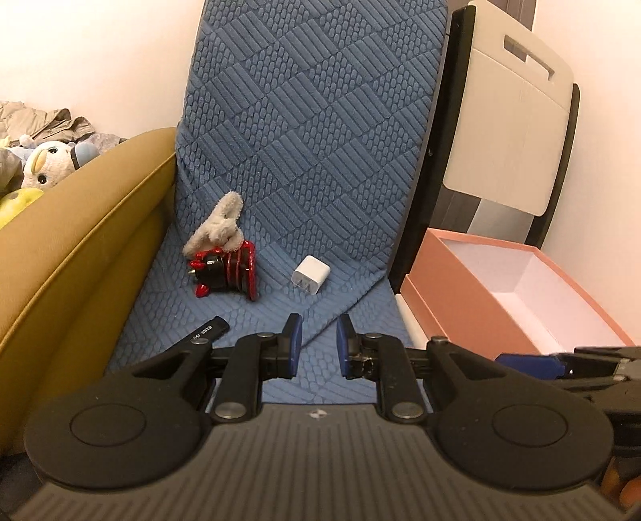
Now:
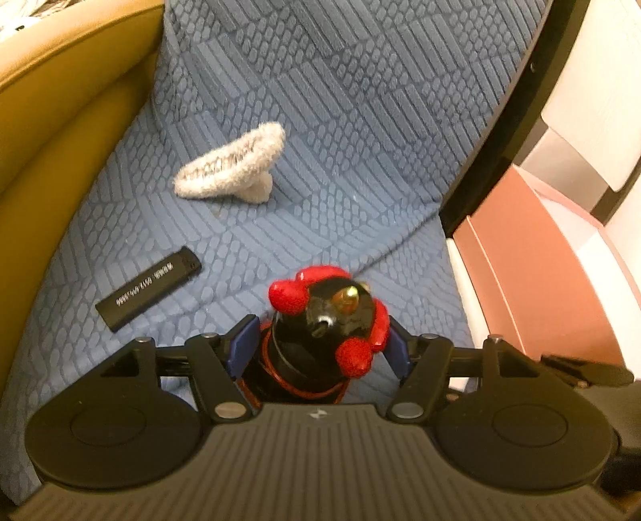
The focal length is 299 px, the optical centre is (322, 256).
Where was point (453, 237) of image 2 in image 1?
[400, 292]
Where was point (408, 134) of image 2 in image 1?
[349, 228]
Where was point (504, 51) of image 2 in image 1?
[405, 149]
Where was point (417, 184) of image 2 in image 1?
[364, 260]
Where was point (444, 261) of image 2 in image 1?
[392, 309]
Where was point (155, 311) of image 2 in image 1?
hidden
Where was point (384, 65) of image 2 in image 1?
[323, 184]
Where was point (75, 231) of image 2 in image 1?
[139, 310]
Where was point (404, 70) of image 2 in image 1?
[337, 184]
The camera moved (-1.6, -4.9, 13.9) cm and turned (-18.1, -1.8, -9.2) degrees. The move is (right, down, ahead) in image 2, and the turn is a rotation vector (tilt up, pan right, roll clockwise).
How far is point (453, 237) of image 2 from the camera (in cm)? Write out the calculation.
Match in image 1: (400, 292)
Lens distortion: too large to triangulate
Estimated depth ≈ 36.1 cm
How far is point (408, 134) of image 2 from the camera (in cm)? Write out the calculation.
Match in image 1: (349, 228)
Lens distortion: too large to triangulate
Estimated depth ≈ 29.1 cm
